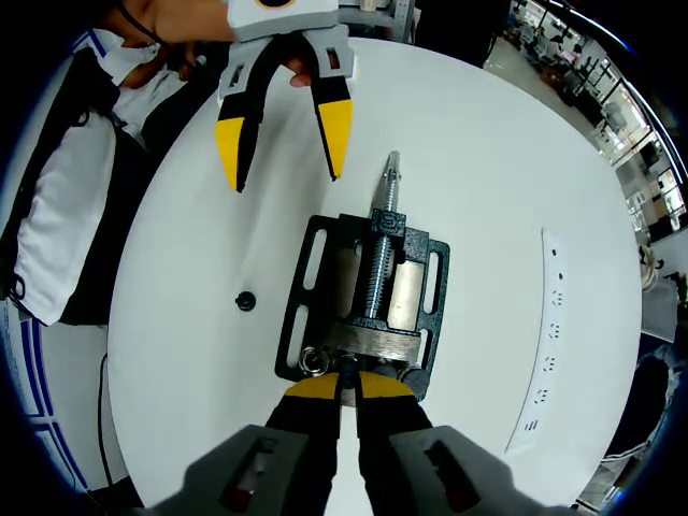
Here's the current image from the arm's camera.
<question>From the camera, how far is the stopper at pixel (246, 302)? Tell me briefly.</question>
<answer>It's roughly 0.191 metres from the lens.</answer>
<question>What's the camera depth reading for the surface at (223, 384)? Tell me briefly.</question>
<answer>Depth: 0.178 metres.</answer>
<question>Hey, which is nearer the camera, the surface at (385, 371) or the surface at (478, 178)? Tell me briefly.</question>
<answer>That would be the surface at (385, 371).</answer>
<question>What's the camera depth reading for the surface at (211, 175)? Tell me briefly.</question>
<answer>Approximately 0.232 metres.</answer>
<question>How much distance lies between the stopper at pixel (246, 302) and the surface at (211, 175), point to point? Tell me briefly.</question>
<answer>0.172 metres or so.</answer>
